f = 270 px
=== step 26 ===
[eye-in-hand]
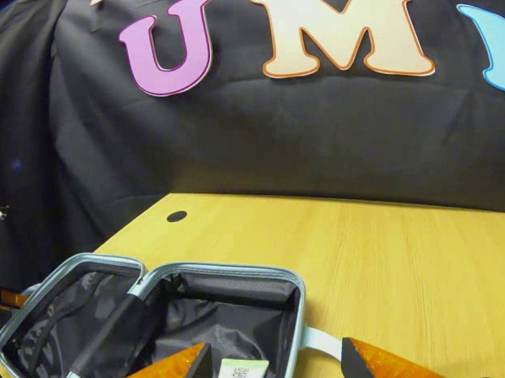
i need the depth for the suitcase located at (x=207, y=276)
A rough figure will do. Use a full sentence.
The distance between the lens and the suitcase located at (x=207, y=276) is 35 cm.
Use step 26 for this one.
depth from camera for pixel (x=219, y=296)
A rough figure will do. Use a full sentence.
Pixel (x=219, y=296) lies at roughly 34 cm from the camera.
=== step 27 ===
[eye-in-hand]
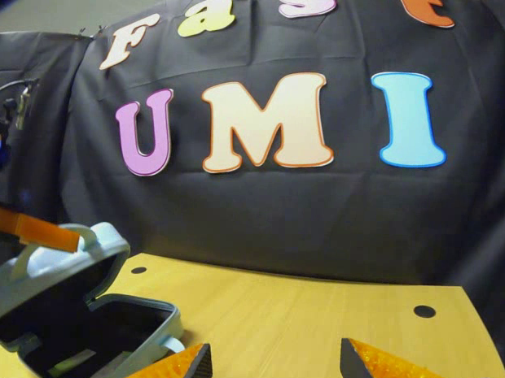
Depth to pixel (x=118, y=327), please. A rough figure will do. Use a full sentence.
The scene depth at pixel (x=118, y=327) is 45 cm.
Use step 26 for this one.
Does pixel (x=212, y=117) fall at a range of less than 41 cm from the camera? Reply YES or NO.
NO
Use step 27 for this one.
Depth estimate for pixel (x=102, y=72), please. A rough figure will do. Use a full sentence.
Seen from the camera, pixel (x=102, y=72) lies at a depth of 88 cm.
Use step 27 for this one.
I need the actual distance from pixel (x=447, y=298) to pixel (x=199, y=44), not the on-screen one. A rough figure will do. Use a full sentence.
Going straight from pixel (x=447, y=298) to pixel (x=199, y=44) covers 113 cm.
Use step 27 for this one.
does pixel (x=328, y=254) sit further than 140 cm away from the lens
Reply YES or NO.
NO
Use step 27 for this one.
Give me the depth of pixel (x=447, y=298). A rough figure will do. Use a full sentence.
Pixel (x=447, y=298) has a depth from the camera of 46 cm.
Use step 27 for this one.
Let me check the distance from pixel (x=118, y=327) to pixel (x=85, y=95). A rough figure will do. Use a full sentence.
The estimated distance from pixel (x=85, y=95) to pixel (x=118, y=327) is 103 cm.
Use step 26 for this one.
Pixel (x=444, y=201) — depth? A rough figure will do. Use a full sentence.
From where the picture was taken, pixel (x=444, y=201) is about 50 cm away.
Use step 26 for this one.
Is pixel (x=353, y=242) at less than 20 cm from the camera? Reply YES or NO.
NO
